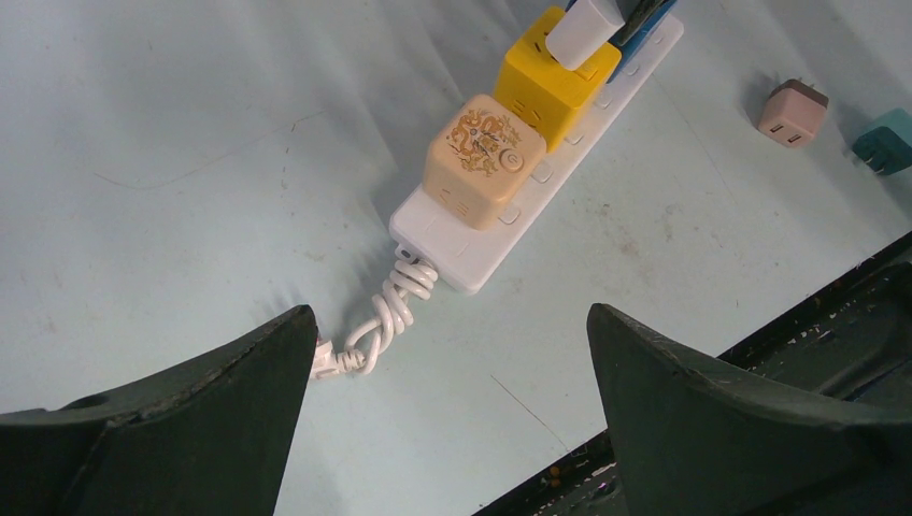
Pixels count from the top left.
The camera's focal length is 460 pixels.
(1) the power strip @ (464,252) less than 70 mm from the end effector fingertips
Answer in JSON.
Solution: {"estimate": false}
